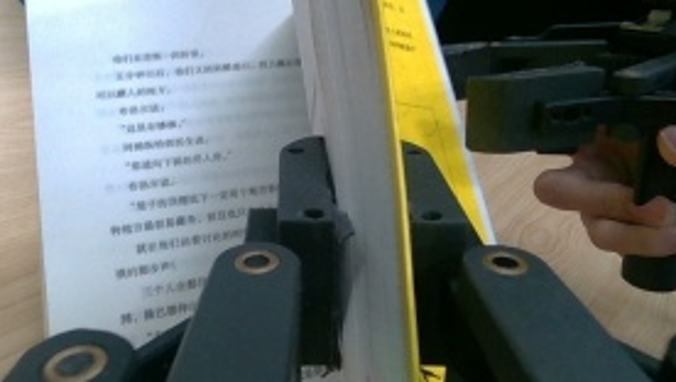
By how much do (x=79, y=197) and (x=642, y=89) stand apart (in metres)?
0.166

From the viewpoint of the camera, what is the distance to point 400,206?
0.080 metres

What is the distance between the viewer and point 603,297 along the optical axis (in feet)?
1.034

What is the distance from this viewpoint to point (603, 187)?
0.739 feet

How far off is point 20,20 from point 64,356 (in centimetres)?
39.6

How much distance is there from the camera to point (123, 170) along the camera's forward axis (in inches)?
5.97

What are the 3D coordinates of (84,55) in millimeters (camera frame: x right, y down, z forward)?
(-78, -42, 159)

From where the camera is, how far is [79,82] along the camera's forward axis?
0.157 meters

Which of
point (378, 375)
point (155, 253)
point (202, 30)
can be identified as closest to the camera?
point (378, 375)

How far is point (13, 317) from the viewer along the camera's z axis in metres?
0.190

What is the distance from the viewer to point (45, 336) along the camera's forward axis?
0.188m

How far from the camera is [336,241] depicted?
87 mm

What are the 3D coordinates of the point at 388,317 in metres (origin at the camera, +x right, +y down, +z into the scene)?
(0.007, 0.019, 0.080)

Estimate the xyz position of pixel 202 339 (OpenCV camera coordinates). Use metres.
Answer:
(-0.016, 0.017, 0.061)

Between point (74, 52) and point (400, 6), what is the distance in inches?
4.52

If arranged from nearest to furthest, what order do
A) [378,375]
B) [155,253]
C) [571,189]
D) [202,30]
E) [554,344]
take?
1. [554,344]
2. [378,375]
3. [155,253]
4. [202,30]
5. [571,189]

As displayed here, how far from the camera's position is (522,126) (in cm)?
16.2

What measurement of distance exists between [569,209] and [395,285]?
7.24 inches

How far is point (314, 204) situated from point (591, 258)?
0.308 metres

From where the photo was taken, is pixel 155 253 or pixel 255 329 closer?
pixel 255 329

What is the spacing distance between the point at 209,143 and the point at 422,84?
7.9cm

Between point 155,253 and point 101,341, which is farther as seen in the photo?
point 155,253

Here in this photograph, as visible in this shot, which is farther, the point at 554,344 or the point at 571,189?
the point at 571,189
